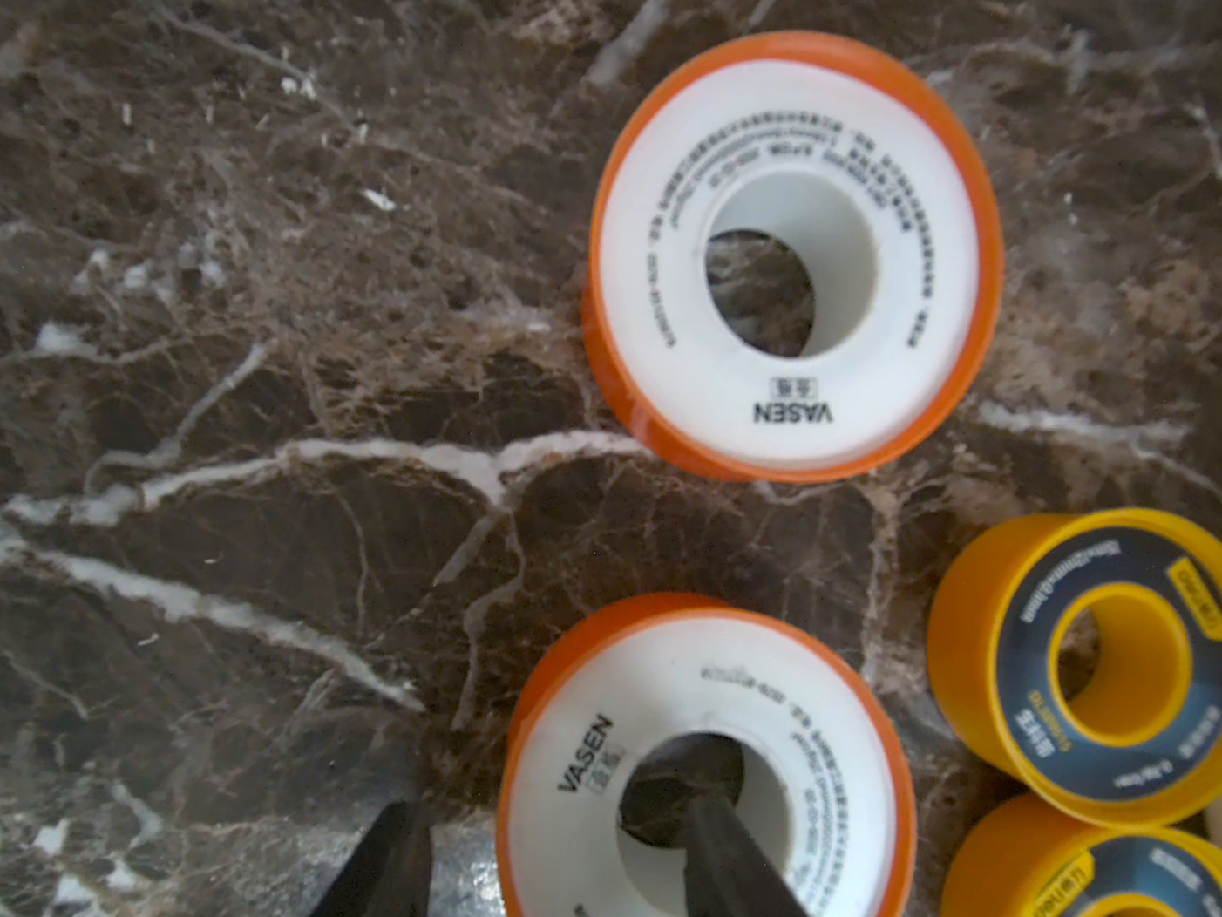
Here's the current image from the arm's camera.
Sweeping across the picture rightward, which of the white-faced orange spool located at (x=796, y=139) or the dark-faced yellow spool located at (x=1138, y=749) gets touched last?
Answer: the dark-faced yellow spool
In image coordinates where x increases rightward, what sign, negative or positive, does the horizontal displacement from the dark-faced yellow spool located at (x=1138, y=749) to the white-faced orange spool located at (x=796, y=139) have?
Answer: negative
